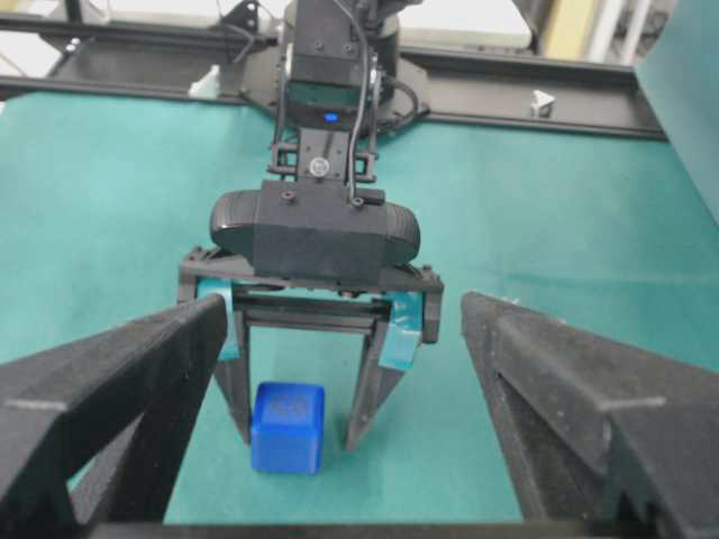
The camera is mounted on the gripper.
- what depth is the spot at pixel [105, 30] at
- 798 millimetres
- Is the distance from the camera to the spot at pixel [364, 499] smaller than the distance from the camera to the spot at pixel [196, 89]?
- yes
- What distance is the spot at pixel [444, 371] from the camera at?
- 501 millimetres
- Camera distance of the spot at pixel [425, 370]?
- 501 millimetres
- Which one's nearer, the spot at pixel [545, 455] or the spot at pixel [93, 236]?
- the spot at pixel [545, 455]
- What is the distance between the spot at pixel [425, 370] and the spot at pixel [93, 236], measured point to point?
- 269 millimetres
